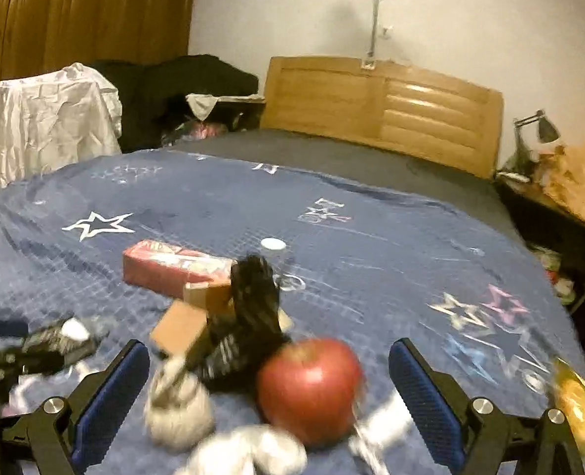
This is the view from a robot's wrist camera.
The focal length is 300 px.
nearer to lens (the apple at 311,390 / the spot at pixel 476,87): The apple at 311,390.
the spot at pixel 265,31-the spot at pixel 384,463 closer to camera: The spot at pixel 384,463.
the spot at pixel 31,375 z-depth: 167 mm.
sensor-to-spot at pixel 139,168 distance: 845 mm.
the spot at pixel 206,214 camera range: 562 mm.
